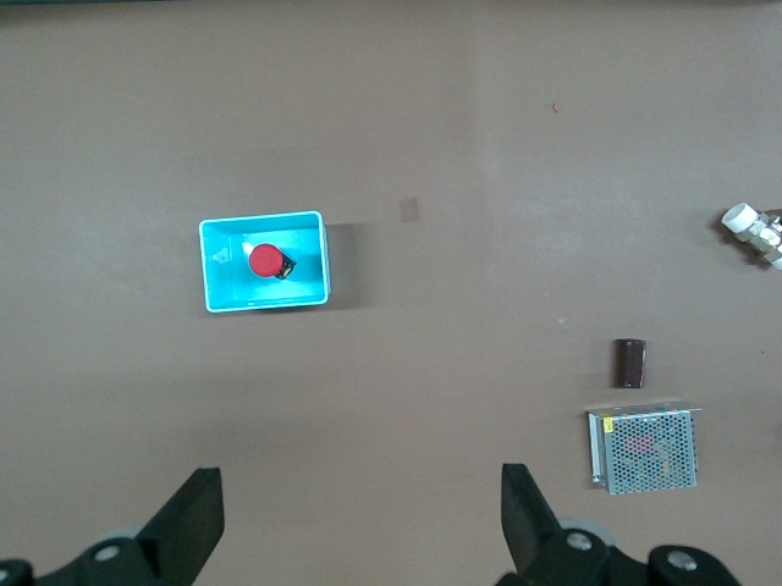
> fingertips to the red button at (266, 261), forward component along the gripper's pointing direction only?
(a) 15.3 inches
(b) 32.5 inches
a
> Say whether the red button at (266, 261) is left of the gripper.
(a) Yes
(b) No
a
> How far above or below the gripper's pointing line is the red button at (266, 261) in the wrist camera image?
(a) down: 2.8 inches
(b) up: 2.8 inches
b
